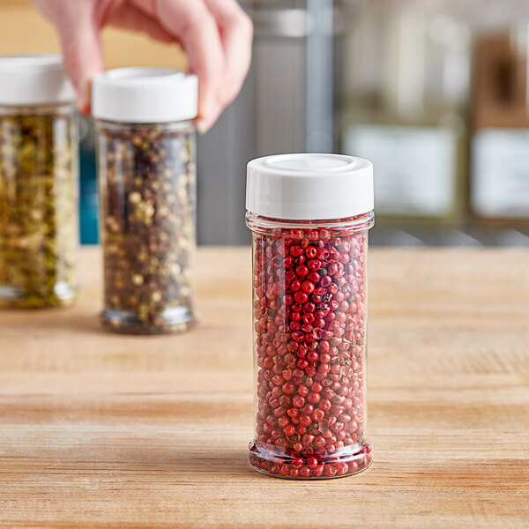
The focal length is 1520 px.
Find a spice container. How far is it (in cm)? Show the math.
Location: (309, 313)
Edges: (309, 154), (309, 477)
Size in the image = 477 - 154 = 323 px
Actual size ≈ 14.0 cm
Distance = focal length · actual size / size in the image = 1520 · 14.0 / 323 = 65.9 cm
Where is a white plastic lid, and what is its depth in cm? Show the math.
Location: (309, 186)
Edges: (246, 187), (372, 186)
Size in the image = √((372 - 246)² + (187 - 186)²) = 126 px
Actual size ≈ 5.4 cm
Distance = focal length · actual size / size in the image = 1520 · 5.4 / 126 = 65.1 cm
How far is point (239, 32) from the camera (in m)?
0.931
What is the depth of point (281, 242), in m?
0.655
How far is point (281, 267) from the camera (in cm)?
65.6
